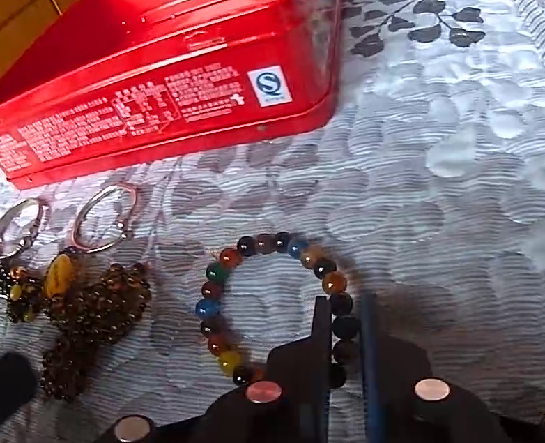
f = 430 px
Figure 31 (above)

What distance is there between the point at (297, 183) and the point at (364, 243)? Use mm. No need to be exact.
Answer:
47
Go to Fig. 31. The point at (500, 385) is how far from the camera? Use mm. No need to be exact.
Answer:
105
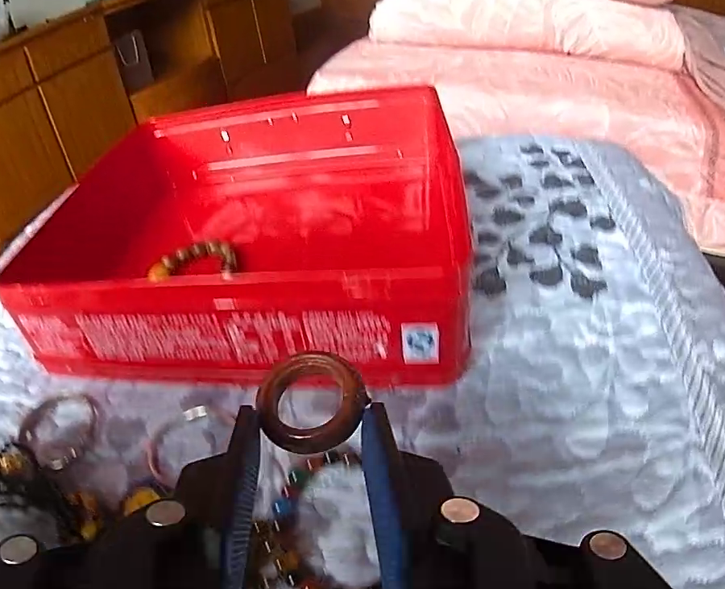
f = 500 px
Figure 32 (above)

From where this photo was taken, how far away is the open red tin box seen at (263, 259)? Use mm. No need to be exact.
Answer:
317
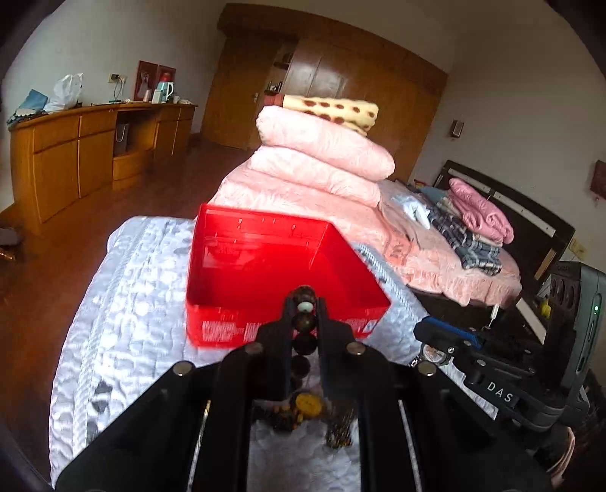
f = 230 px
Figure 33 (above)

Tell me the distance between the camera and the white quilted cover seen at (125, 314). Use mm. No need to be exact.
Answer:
210
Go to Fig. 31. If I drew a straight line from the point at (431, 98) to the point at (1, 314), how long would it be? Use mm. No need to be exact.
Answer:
261
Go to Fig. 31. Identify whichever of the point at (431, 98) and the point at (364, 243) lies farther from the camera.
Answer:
point at (431, 98)
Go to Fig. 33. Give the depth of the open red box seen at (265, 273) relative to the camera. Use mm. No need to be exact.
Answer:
376
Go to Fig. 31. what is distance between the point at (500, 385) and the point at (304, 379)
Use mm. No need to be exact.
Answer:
63
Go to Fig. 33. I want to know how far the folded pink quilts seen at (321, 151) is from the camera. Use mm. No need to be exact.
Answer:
944
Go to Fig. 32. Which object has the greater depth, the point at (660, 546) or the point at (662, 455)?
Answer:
point at (662, 455)
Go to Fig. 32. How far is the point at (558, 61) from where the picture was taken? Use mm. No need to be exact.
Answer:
781
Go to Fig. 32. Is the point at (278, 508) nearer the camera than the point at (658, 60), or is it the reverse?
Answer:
point at (278, 508)
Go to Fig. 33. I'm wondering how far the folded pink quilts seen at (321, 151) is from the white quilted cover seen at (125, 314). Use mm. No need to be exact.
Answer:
932
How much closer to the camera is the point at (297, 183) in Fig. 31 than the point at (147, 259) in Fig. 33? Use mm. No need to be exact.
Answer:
111
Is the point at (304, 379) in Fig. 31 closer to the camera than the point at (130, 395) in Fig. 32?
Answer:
yes
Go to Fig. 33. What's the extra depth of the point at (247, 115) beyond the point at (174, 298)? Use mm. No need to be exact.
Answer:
3097
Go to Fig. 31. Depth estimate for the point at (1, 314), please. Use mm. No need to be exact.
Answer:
207
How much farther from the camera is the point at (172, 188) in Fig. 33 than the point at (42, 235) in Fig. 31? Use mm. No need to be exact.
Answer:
1445
